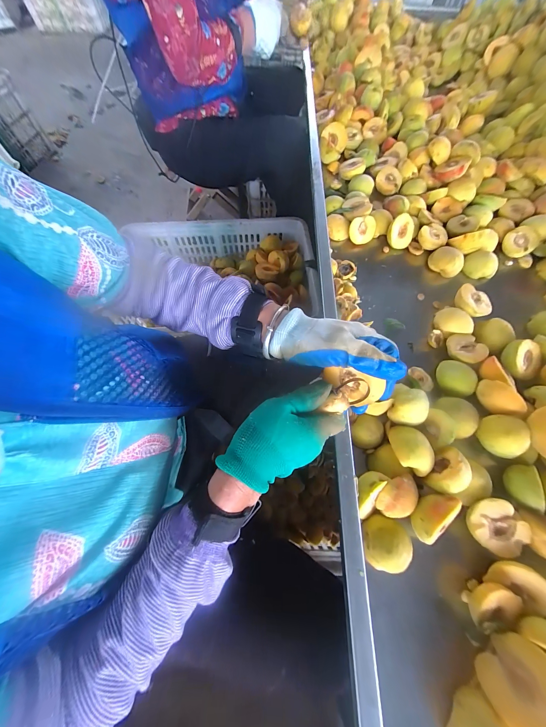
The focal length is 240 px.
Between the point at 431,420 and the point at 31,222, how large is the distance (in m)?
0.472

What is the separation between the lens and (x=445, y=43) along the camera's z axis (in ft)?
2.800

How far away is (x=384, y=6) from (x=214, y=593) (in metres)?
1.712

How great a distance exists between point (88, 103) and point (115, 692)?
8.519ft

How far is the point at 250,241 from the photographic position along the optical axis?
77.1cm

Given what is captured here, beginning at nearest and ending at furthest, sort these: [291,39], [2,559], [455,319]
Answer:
[2,559] → [455,319] → [291,39]

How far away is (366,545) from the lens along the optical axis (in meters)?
0.296

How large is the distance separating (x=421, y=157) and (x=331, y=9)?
2.807 feet

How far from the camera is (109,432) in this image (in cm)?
19.5

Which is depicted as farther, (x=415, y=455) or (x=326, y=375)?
(x=415, y=455)

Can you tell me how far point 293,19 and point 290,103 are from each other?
0.224 m

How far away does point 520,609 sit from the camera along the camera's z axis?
10.75 inches

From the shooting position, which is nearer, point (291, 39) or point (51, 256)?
point (51, 256)

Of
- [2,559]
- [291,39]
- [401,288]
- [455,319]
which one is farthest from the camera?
[291,39]

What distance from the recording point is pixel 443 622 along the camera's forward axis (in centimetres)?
29.1

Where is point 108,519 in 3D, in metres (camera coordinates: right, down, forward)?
(-0.126, 0.121, 0.187)

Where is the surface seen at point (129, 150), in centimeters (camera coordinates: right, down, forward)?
(-83.6, -124.0, 141.5)

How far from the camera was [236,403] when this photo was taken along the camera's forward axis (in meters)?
0.383

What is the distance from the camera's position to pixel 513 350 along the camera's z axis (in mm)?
392

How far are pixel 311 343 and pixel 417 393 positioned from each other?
203mm

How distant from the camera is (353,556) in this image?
267 mm

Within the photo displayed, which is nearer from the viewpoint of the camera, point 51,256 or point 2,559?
point 2,559

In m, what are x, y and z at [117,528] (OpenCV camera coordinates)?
(-0.120, 0.127, 0.188)
